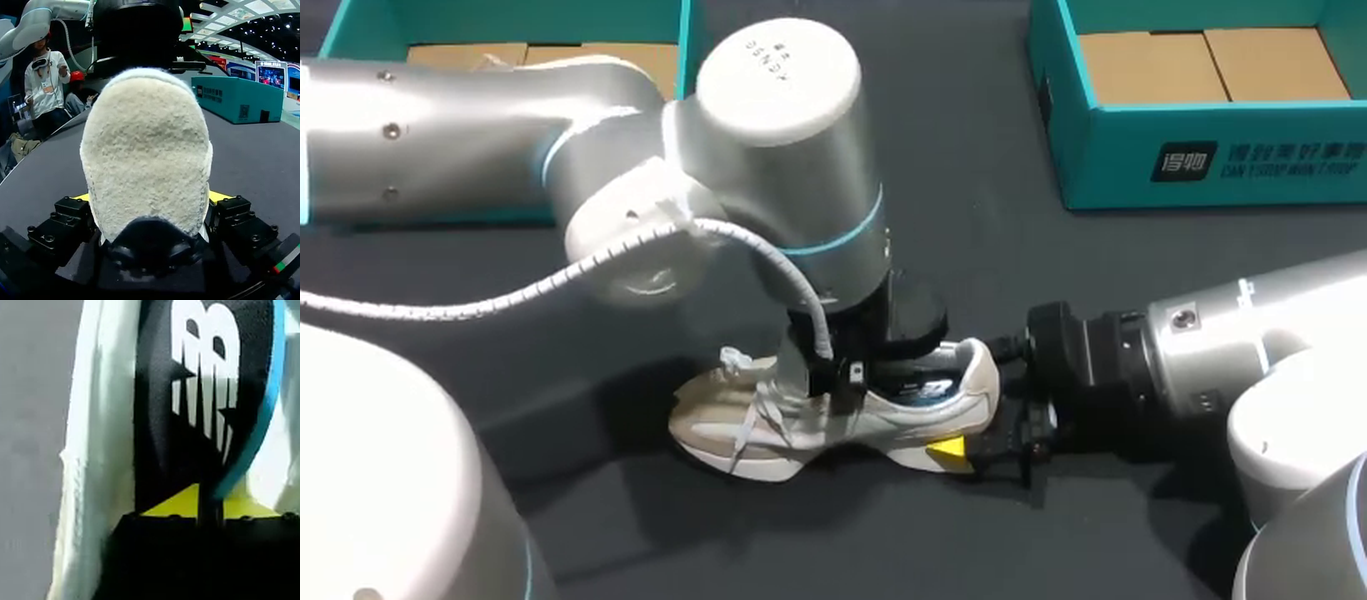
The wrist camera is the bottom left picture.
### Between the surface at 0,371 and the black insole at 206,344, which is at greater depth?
surface at 0,371

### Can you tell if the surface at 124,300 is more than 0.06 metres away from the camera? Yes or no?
yes

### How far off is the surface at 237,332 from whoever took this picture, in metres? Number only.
0.083

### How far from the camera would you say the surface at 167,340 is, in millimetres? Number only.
92

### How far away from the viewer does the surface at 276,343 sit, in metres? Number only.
0.078

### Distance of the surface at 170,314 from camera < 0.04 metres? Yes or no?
no

